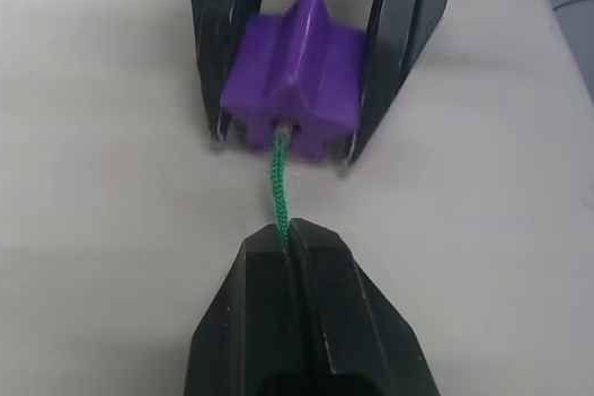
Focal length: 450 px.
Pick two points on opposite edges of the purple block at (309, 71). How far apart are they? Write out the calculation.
Real size ≈ 3.2 cm
Edges: (238, 54), (359, 83)
Apparent size = √((359 - 238)² + (83 - 54)²) = 124 px
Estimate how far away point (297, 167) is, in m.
0.121
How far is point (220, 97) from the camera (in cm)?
11.4
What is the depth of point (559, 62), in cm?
14.4
